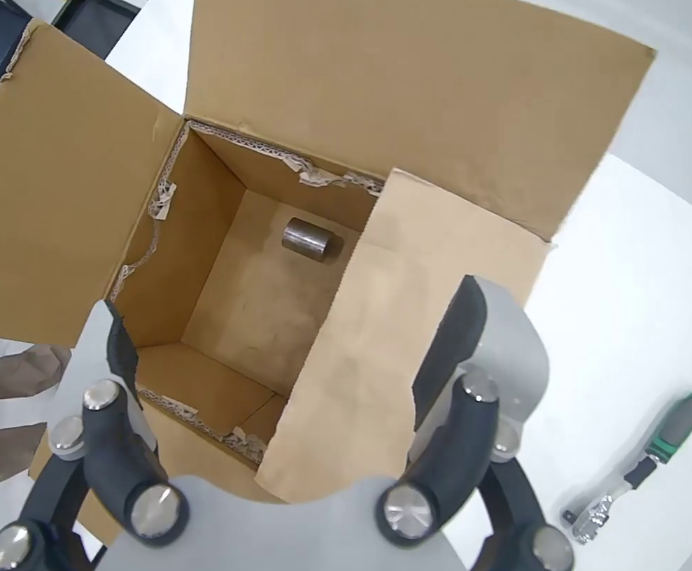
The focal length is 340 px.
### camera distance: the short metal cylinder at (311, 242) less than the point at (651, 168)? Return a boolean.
True

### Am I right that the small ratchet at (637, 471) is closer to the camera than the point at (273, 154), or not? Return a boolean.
False

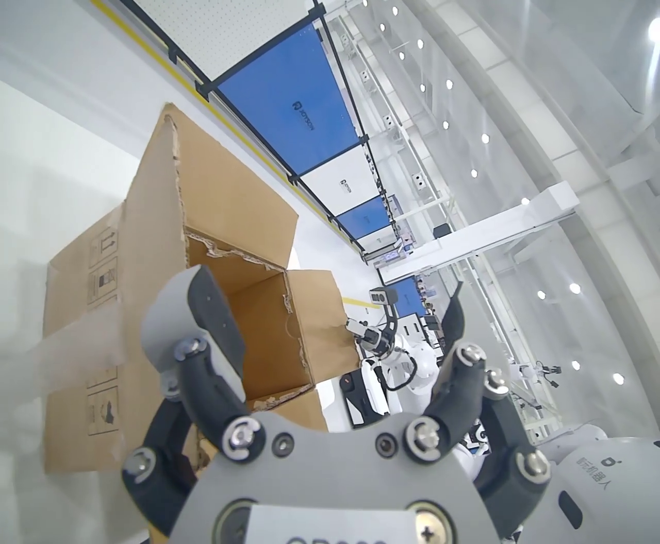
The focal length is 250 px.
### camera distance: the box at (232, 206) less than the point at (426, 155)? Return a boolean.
True

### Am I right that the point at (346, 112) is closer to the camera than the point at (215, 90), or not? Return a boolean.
False

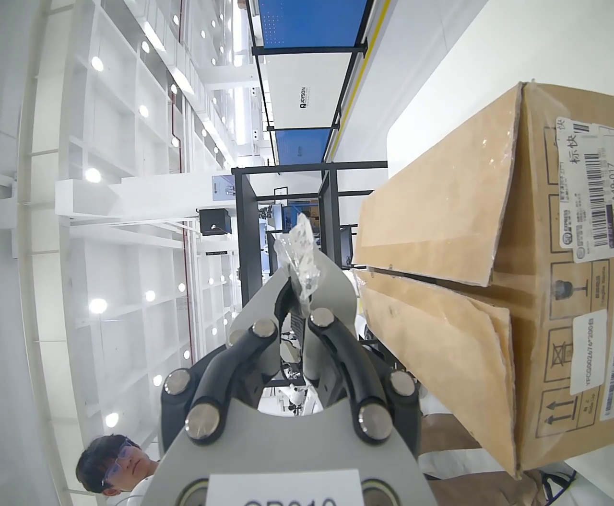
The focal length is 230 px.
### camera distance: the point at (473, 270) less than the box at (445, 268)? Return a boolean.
True

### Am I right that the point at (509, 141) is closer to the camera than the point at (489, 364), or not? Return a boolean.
True

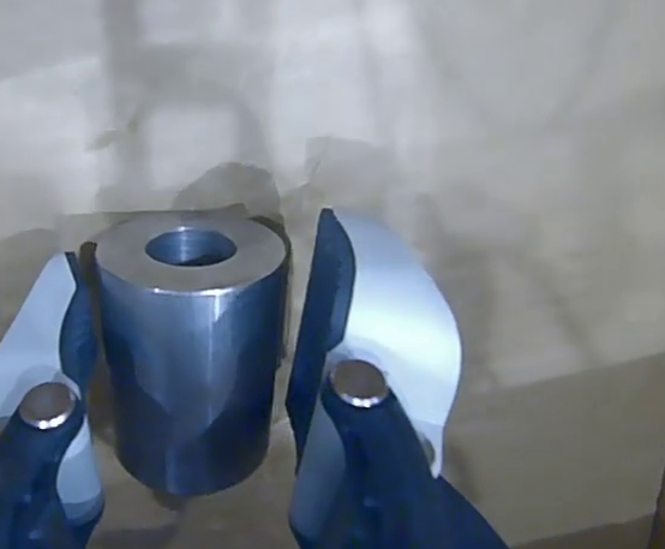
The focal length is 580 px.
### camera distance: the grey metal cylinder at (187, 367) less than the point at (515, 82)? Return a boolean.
True

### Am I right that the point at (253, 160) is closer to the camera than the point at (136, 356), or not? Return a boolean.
False

